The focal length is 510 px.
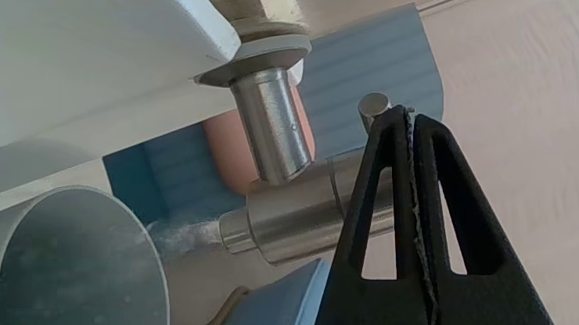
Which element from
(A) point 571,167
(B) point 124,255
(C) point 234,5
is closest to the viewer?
(C) point 234,5

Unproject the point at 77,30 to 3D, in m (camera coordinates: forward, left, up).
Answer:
(0.107, 0.042, 0.027)

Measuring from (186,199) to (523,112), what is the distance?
2.350 feet

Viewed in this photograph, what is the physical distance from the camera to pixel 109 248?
0.687 ft

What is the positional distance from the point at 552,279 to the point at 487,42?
0.498 metres

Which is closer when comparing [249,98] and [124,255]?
[249,98]

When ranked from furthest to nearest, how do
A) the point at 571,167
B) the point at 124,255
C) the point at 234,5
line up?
1. the point at 571,167
2. the point at 124,255
3. the point at 234,5

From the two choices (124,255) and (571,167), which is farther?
(571,167)

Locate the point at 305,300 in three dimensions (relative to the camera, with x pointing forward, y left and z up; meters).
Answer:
(0.770, -0.027, -0.204)

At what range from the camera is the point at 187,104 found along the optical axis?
0.573 feet

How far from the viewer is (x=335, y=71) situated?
0.995 m

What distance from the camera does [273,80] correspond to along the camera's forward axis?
14.9cm

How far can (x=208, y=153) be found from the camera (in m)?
1.093

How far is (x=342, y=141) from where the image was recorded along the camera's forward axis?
1.001 meters

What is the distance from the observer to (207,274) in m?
1.174

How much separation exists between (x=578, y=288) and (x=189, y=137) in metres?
0.854

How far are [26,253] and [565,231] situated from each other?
39.46 inches

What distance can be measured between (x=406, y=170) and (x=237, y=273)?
108.4 cm

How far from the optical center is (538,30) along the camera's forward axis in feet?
3.015

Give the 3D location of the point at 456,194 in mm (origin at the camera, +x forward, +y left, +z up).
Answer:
(107, -36, -7)

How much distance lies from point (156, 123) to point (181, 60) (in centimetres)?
7.2

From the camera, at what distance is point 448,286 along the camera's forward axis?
3.20 inches

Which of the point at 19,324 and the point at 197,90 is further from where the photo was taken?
the point at 19,324
